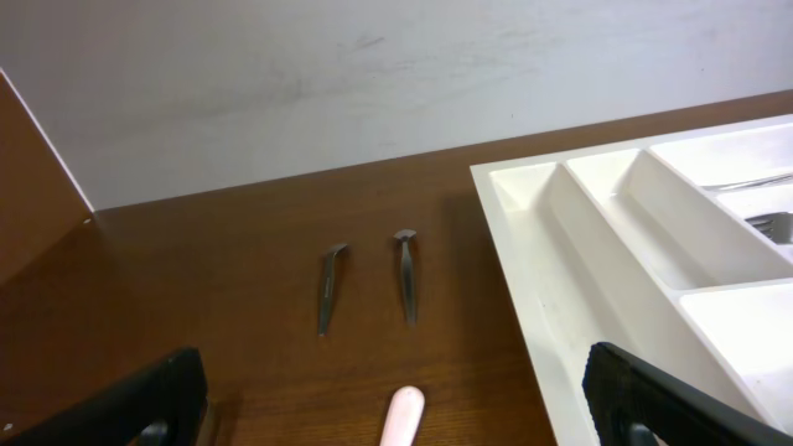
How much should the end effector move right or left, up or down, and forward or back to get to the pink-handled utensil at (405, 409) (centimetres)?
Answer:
0.5 cm to the right, 14.7 cm down and 10.7 cm forward
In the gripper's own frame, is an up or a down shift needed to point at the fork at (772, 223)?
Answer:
down
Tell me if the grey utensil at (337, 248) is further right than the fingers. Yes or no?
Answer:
no
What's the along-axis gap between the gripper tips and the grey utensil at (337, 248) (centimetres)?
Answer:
approximately 30.5 cm
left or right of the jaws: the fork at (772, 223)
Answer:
right
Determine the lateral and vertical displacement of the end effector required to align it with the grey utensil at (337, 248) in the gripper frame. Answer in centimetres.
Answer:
6.5 cm to the left and 14.1 cm down
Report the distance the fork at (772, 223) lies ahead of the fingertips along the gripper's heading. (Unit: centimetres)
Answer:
approximately 23.6 cm
